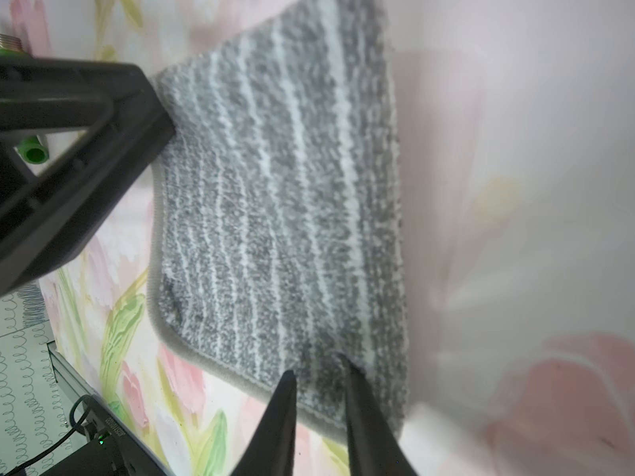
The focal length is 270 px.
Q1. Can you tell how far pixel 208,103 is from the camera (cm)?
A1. The camera is 9.2 cm from pixel 208,103.

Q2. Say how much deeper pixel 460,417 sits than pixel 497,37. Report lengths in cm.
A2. Pixel 460,417 is farther by 2.3 cm.

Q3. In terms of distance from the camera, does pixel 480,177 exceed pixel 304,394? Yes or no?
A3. No.

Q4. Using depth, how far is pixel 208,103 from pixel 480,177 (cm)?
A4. Around 9.0 cm.

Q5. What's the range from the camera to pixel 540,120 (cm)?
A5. It's 6.7 cm away.

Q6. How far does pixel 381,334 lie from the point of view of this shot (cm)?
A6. Maybe 9.8 cm.

